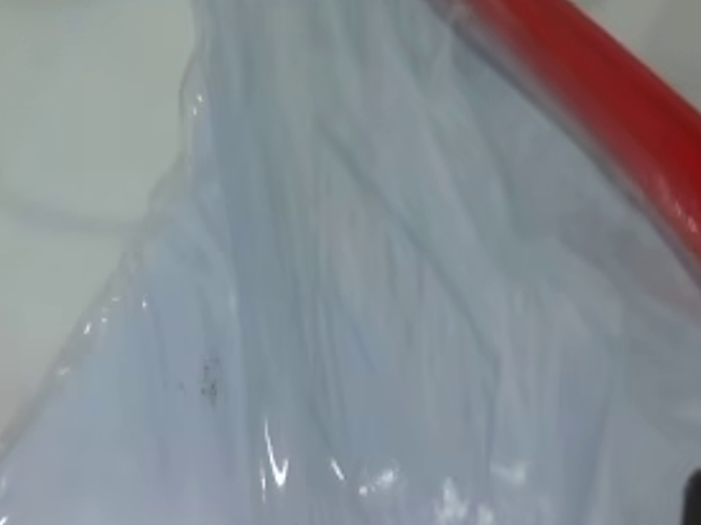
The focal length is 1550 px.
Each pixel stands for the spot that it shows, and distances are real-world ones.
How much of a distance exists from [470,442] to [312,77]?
0.10 meters

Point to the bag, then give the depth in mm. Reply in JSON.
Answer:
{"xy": [378, 363], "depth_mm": 357}

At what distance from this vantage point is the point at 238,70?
40.5 cm

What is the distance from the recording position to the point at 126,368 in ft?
1.32

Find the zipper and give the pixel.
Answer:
(633, 118)

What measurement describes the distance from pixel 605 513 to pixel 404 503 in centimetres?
4.8

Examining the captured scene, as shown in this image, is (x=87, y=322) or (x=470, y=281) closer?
(x=470, y=281)

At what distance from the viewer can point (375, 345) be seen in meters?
0.36

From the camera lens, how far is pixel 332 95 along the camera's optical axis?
37.9 centimetres

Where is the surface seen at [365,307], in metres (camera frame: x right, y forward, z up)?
(0.003, 0.362, -0.010)

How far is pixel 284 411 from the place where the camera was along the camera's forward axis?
37.2cm

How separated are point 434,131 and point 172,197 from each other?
0.09 m

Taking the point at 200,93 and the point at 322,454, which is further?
the point at 200,93

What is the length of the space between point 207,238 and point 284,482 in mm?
72

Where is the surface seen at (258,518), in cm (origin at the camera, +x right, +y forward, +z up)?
(-2.2, 36.8, -6.0)

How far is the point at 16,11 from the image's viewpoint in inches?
18.59

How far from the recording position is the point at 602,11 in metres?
0.39

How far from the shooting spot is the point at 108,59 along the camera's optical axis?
0.45 metres
